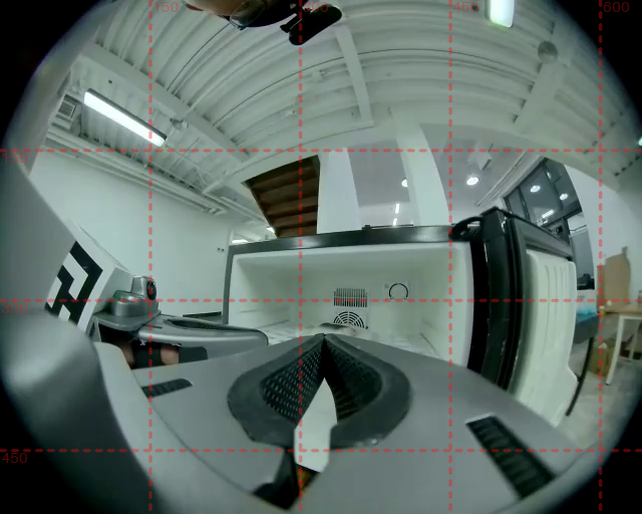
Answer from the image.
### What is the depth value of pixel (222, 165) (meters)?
2.28m from the camera.

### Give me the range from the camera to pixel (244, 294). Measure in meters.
I'd say 0.36m.

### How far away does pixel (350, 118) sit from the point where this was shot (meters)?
Its depth is about 1.55m.

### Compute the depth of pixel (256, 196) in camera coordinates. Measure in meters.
About 2.84m.

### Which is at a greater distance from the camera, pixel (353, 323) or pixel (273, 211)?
Probably pixel (273, 211).

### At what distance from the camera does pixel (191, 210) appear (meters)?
Estimated at 2.83m.

